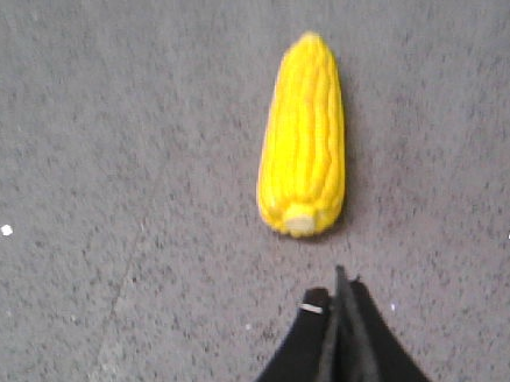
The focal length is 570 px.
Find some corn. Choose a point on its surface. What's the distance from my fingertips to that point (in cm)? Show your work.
Where the fingertips would meet: pixel (342, 330), depth ≈ 11.7 cm
Corn: pixel (302, 165), depth ≈ 31.8 cm
Forward = object depth − fingertip depth = 31.8 − 11.7 = 20.1 cm
Right of the fingertips ≈ -1.7 cm
Down from the fingertips ≈ -3.6 cm
Straight-line distance = √(forward² + right² + down²) = √(20.1² + (-1.7)² + (-3.6)²) = 20.5 cm
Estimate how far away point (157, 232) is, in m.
0.341
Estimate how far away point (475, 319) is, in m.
0.303
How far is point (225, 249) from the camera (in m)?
0.333
